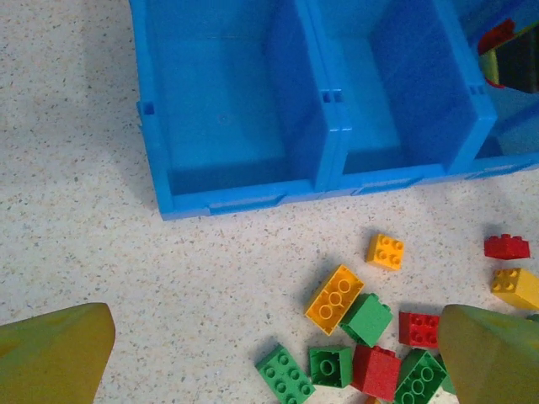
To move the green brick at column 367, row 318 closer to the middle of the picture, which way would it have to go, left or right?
left
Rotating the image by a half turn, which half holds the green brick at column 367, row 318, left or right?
left
